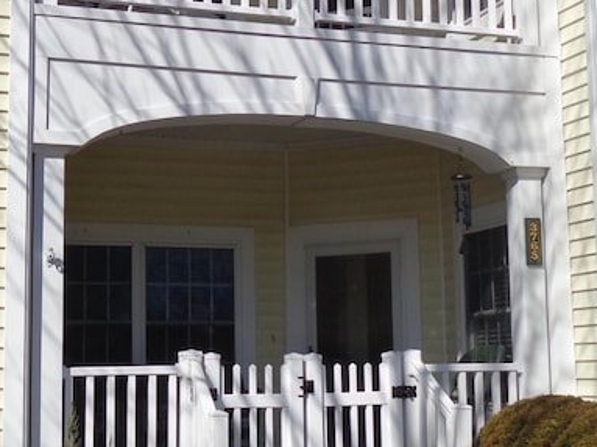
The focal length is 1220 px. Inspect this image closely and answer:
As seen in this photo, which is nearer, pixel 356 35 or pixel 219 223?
pixel 356 35

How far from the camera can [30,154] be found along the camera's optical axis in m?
7.49

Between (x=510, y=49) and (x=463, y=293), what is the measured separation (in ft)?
7.67

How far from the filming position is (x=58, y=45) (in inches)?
301

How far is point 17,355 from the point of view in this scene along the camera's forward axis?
7270mm

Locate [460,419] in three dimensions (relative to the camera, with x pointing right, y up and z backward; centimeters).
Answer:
(99, -120, -755)

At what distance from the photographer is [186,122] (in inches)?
318

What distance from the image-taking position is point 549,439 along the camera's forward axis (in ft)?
24.0

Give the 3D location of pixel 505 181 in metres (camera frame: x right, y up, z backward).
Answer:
(1.51, 0.31, -8.93)

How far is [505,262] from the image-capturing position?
9.59 metres

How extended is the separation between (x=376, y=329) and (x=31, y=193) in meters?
4.01

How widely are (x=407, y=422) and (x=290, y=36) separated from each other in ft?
8.85

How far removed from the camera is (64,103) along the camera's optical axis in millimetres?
7635

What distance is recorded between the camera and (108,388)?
24.5ft

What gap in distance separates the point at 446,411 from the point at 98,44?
321 centimetres

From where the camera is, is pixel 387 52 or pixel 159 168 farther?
pixel 159 168

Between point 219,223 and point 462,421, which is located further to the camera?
point 219,223

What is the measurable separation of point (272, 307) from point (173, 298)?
860 millimetres

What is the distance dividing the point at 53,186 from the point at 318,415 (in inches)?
87.8

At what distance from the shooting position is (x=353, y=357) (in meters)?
10.6

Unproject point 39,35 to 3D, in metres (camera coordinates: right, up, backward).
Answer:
(-1.63, 1.19, -7.60)
